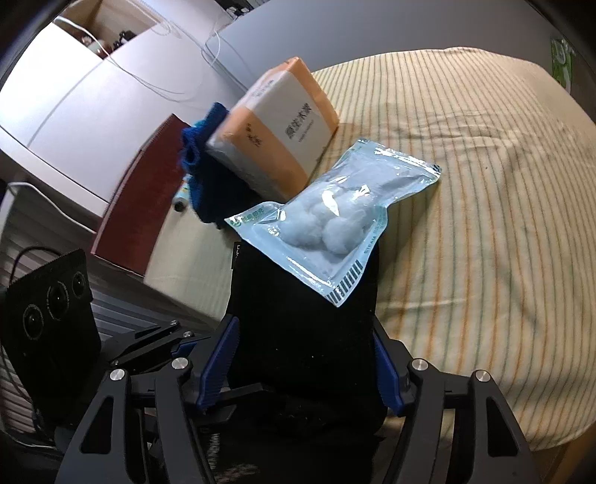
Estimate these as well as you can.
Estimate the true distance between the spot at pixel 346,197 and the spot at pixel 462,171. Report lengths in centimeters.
9.2 centimeters
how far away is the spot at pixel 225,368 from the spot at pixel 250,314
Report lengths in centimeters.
3.8 centimeters
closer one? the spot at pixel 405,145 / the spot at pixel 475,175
the spot at pixel 475,175
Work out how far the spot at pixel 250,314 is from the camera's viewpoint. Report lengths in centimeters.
12.1 centimeters
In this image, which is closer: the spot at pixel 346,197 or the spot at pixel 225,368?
the spot at pixel 225,368
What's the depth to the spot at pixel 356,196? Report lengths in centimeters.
11.5 centimeters
